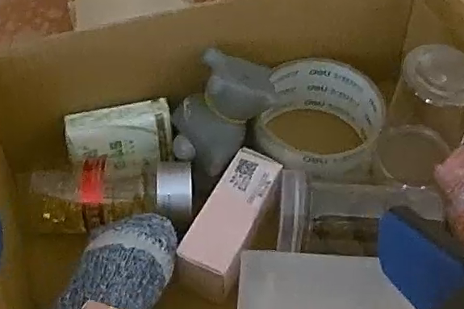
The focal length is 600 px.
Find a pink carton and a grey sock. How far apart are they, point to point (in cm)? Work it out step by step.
Pink carton: pixel (228, 226), depth ≈ 30.9 cm
Grey sock: pixel (122, 270), depth ≈ 26.6 cm
Difference in the image plane ≈ 5.3 cm
Depth difference = 30.9 - 26.6 = 4.3 cm
Straight-line distance = sqrt(difference in the image plane^2 + depth difference^2) = sqrt(5.3^2 + 4.3^2) = 6.8 cm
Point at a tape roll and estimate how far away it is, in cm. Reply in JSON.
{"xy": [319, 113], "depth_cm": 41.2}
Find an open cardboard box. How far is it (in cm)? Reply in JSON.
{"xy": [198, 32], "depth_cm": 34.4}
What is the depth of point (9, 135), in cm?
35.1
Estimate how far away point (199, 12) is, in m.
0.336
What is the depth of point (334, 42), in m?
0.384
